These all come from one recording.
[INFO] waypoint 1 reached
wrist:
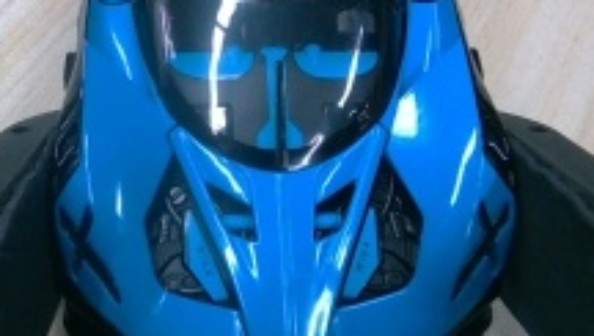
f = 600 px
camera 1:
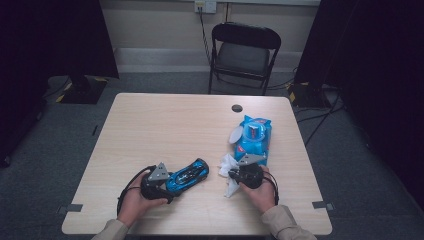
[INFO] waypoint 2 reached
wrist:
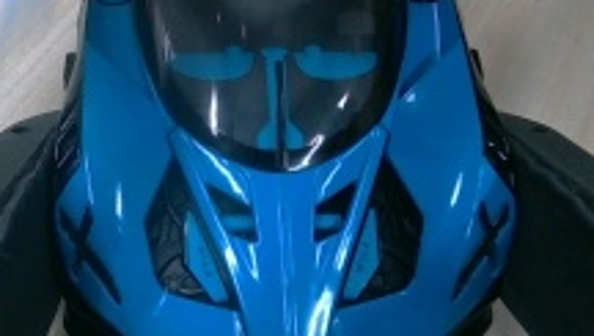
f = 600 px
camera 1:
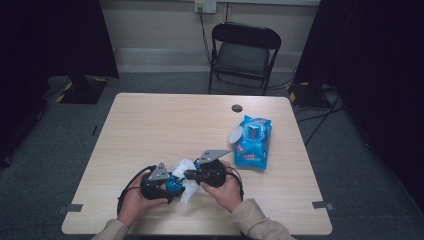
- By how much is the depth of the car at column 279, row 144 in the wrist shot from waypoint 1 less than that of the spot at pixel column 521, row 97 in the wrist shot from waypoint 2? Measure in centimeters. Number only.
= 3.8
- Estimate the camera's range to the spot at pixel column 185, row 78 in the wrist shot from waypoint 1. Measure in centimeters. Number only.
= 9.1
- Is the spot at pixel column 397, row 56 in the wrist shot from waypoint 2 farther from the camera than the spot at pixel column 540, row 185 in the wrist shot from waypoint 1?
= Yes.
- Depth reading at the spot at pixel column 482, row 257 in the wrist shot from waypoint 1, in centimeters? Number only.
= 8.7
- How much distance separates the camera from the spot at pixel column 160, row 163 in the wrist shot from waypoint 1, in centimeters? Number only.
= 8.5
